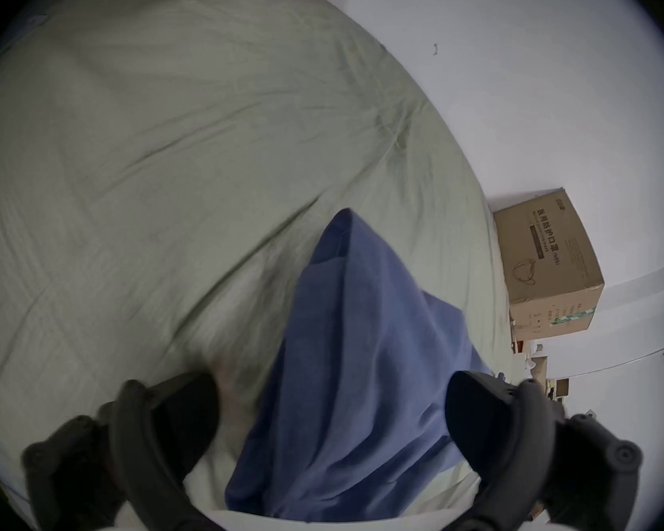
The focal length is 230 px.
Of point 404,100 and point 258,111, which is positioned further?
point 404,100

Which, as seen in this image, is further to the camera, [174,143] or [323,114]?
[323,114]

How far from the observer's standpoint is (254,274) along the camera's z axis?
104 mm

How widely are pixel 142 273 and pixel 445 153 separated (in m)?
0.657

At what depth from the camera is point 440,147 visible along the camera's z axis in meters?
0.482

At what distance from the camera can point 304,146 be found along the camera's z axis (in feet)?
0.489

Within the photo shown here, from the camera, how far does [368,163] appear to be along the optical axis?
20.3 centimetres

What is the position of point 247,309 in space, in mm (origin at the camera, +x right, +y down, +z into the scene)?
(-38, 20, 97)

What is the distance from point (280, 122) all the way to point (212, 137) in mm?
57

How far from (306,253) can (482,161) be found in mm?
1194

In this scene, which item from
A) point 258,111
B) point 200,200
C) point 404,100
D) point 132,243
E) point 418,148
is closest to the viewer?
point 132,243

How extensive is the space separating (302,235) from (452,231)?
0.998 feet

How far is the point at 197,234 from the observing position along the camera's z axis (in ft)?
0.294

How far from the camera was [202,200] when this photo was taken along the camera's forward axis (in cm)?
9.4

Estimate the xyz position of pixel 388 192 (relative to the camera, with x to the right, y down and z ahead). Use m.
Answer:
(0.056, -0.072, 0.215)

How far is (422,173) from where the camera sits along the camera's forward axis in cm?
30.7

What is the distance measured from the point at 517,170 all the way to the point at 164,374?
1380mm

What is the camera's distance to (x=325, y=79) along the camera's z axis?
200 mm

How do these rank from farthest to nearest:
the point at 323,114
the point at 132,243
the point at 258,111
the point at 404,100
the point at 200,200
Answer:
the point at 404,100, the point at 323,114, the point at 258,111, the point at 200,200, the point at 132,243

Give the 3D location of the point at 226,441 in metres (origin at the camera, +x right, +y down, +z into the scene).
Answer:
(-0.046, 0.076, 0.072)

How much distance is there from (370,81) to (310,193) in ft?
1.018

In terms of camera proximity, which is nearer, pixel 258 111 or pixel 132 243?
pixel 132 243

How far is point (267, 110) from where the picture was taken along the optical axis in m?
0.133
